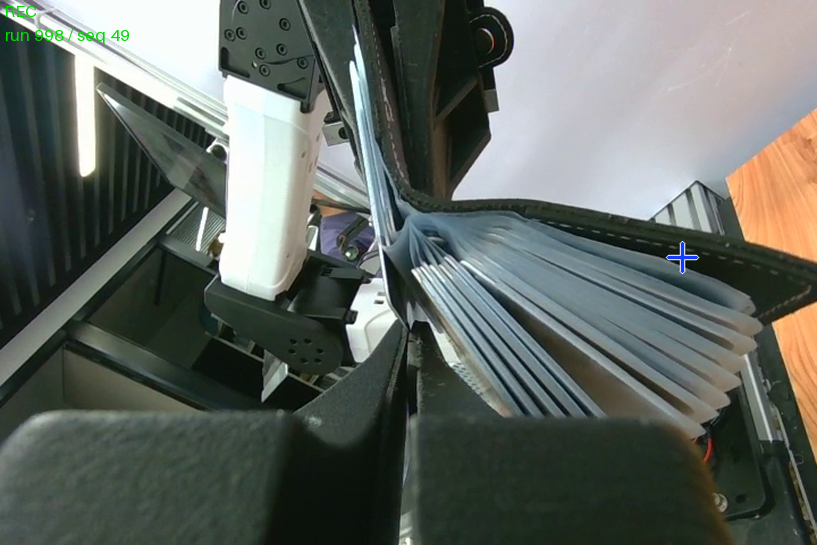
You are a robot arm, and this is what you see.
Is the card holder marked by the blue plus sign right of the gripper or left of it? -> right
